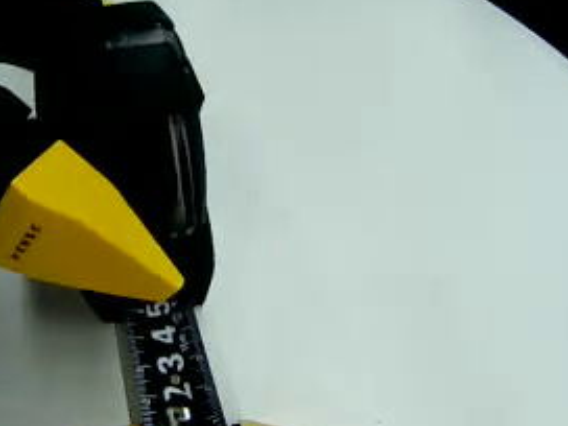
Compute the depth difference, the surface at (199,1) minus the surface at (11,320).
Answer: Around 171 mm deeper.
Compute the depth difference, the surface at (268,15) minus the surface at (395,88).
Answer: Around 42 mm deeper.
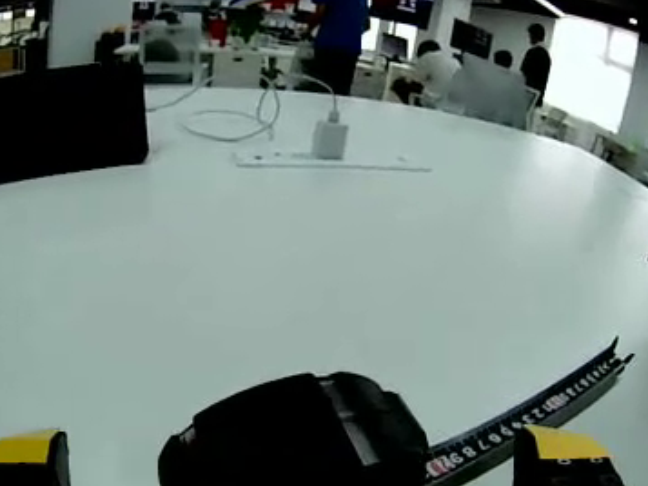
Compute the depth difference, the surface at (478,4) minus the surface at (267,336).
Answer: Around 5475 mm deeper.
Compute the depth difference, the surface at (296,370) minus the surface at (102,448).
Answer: Around 67 mm deeper.
